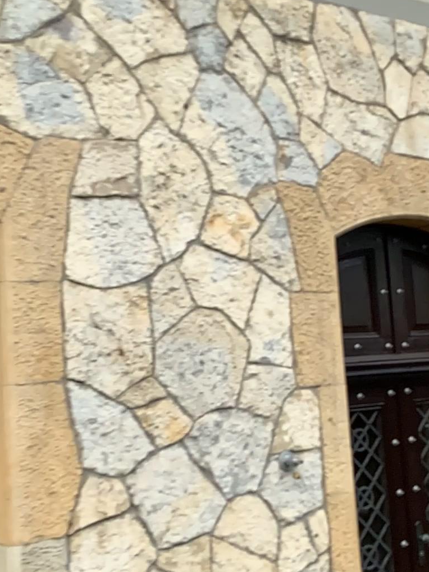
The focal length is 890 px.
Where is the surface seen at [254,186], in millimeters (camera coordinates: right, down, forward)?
(207, -522, 4605)

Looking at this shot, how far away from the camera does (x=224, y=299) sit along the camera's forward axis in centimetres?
442

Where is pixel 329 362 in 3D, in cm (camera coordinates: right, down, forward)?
(62, 41, 476)

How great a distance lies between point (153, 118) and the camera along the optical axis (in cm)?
430

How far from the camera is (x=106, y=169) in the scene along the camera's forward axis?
13.6 ft

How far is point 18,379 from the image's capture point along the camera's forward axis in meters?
3.82

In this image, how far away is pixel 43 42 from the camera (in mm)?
4013

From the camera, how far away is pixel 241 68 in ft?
15.2

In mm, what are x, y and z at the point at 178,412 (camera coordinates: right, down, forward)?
(-170, 601, 4207)

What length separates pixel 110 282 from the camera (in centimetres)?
409

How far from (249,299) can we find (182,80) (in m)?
1.15

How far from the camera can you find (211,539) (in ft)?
13.9

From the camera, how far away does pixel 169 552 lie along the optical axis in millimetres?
4097

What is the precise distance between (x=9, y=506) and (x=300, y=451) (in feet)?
5.02
